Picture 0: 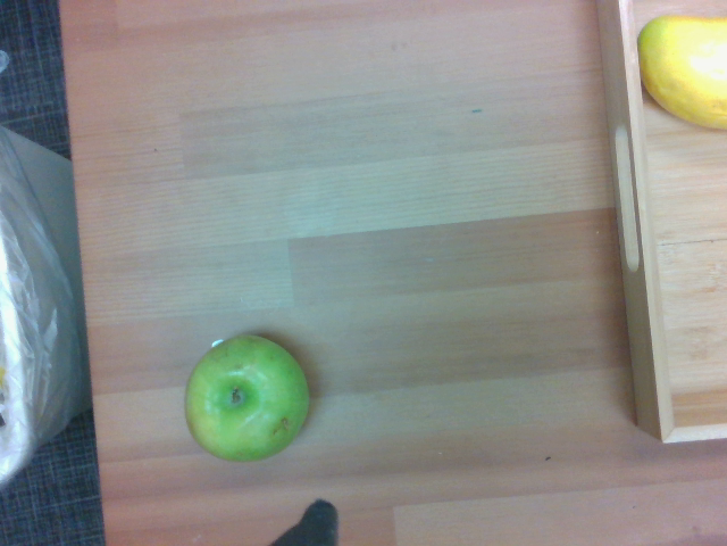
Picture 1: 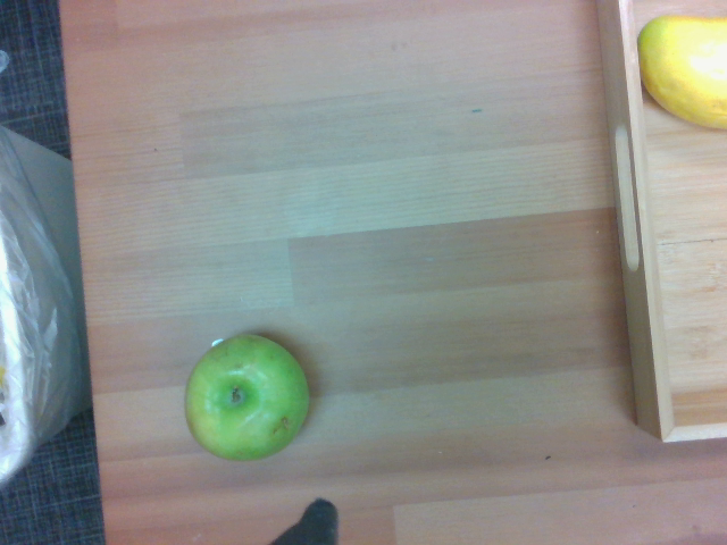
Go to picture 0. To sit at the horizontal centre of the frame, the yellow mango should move left.
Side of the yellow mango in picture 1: right.
